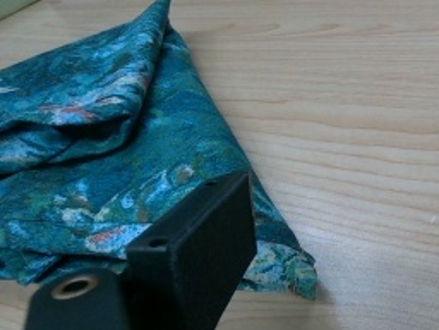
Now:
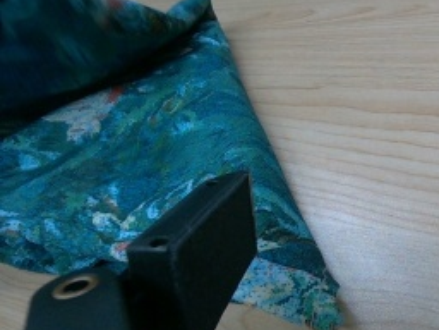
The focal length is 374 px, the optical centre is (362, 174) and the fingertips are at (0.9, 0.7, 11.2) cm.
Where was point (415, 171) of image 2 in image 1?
[381, 185]
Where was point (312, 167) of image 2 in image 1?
[279, 181]
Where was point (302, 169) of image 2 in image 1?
[269, 183]
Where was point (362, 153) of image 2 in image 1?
[329, 167]
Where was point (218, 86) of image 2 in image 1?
[183, 87]
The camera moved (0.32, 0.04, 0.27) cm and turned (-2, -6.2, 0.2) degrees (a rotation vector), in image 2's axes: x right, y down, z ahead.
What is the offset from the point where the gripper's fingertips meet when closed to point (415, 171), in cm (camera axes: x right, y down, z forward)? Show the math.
Match in image 1: (381, 185)
Lens distortion: small
Corrected for the turn = (381, 185) rotated by (2, 6.2, -0.2) degrees = (422, 172)
Shift in x = 422 − 415 = 7 px, too small to triangulate
Depth by eye ≈ 16.0 cm
Right of the camera = (x − centre x) × depth / focal length = (415 − 362) × 16.0 / 374 = 2.3 cm
Down from the camera = (y − centre y) × depth / focal length = (171 − 174) × 16.0 / 374 = -0.1 cm
From the fingertips = (right, down, depth) − fingertips = (2.3, -0.1, 16.0) − (0.9, 0.7, 11.2) = (1.4, -0.8, 4.8) cm
Between the fingers? no
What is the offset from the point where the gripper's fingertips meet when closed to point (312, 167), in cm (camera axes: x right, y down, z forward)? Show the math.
Match in image 1: (279, 181)
Lens distortion: small
Corrected for the turn = (279, 181) rotated by (2, 6.2, -0.2) degrees = (321, 168)
Shift in x = 321 − 312 = 9 px, too small to triangulate
Depth by eye ≈ 17.5 cm
Right of the camera = (x − centre x) × depth / focal length = (312 − 362) × 17.5 / 374 = -2.3 cm
Down from the camera = (y − centre y) × depth / focal length = (167 − 174) × 17.5 / 374 = -0.3 cm
From the fingertips = (right, down, depth) − fingertips = (-2.3, -0.3, 17.5) − (0.9, 0.7, 11.2) = (-3.2, -1.0, 6.3) cm
Between the fingers? no
